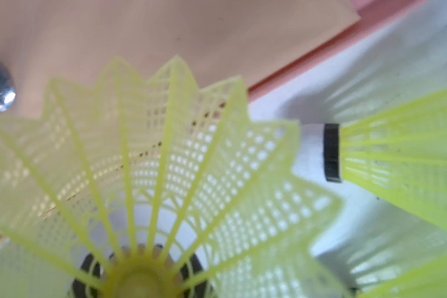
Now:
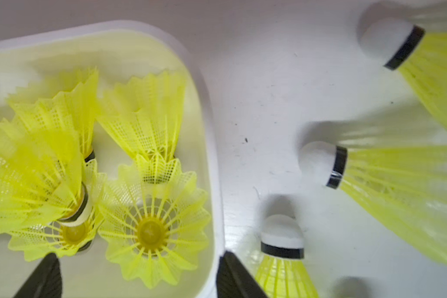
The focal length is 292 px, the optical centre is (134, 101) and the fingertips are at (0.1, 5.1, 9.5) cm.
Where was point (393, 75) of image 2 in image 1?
[344, 184]
